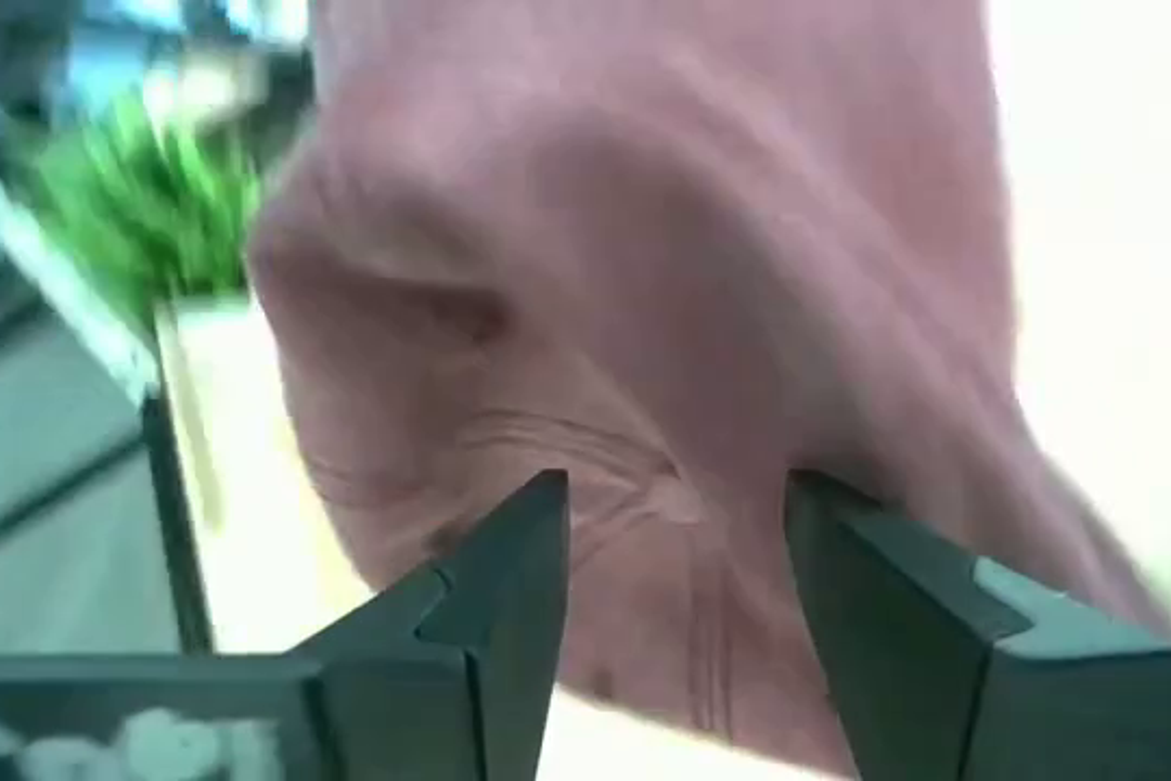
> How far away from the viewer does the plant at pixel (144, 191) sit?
It's about 0.328 m away.
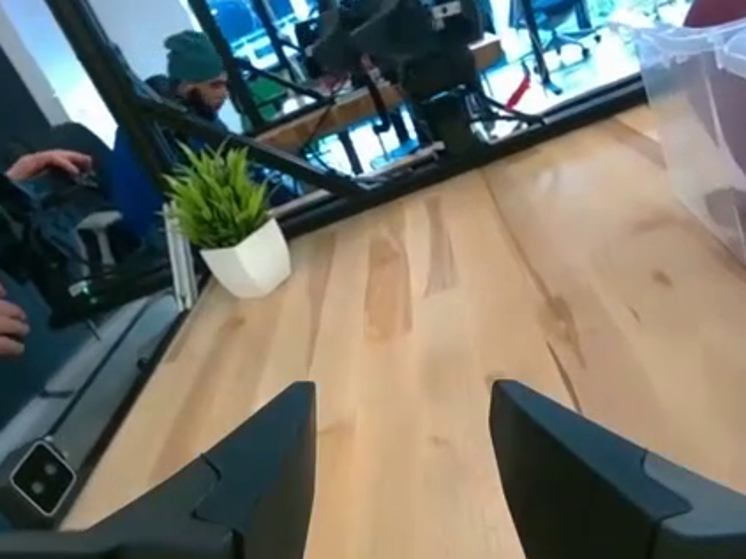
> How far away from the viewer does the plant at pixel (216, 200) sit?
It's about 0.592 m away.
